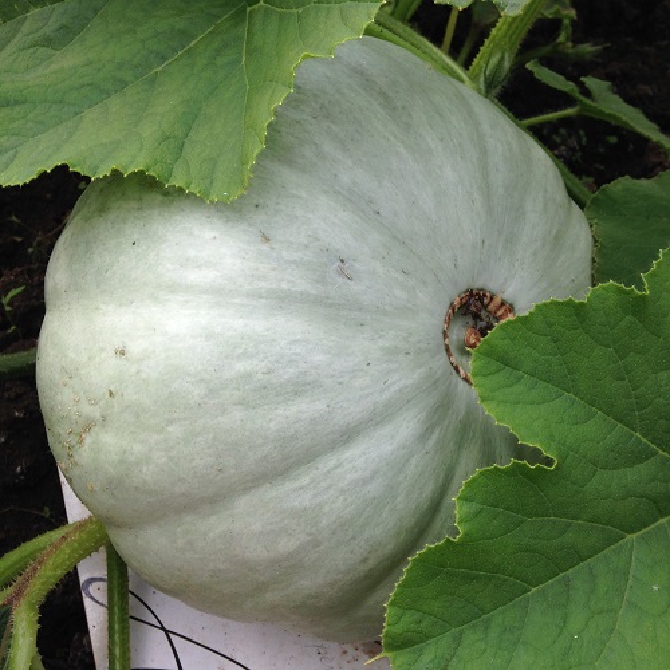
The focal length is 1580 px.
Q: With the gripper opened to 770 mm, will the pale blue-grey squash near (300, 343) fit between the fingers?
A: Yes.
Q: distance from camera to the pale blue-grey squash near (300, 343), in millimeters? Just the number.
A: 870
